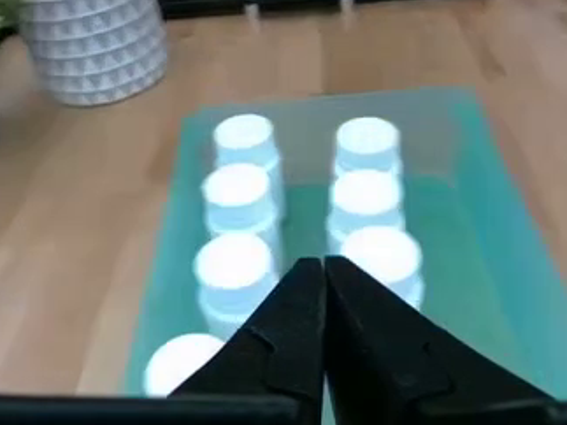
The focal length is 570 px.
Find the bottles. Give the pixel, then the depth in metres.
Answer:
(241,194), 0.309 metres

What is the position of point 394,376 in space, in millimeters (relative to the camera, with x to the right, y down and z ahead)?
(12, 18, 65)

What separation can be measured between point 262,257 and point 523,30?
1.430 feet

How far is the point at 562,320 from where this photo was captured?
25.0 cm

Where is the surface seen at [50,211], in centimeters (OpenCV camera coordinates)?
(-17.7, -0.1, 42.2)

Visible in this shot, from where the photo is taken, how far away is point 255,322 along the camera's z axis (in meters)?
0.08

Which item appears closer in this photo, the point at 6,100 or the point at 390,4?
the point at 6,100

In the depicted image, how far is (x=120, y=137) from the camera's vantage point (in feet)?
1.60

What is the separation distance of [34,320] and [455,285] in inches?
10.08

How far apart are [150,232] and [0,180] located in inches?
6.27

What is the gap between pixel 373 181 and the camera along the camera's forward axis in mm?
308

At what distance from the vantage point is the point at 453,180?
397mm

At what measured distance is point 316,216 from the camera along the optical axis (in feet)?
1.29

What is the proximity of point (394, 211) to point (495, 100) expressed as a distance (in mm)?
242

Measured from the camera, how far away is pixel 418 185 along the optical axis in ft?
1.33

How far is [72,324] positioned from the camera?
13.45 inches

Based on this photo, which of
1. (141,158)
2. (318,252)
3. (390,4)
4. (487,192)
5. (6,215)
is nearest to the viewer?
(487,192)

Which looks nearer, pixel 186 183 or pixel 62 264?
pixel 186 183
